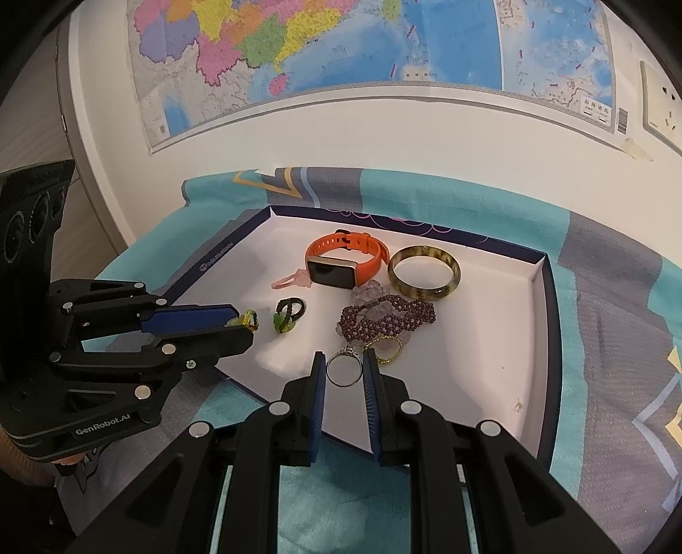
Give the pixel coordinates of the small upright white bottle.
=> no small upright white bottle in view
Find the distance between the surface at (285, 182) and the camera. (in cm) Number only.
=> 35.4
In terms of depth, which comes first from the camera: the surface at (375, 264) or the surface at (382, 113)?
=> surface at (375, 264)
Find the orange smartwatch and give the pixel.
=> (341, 266)
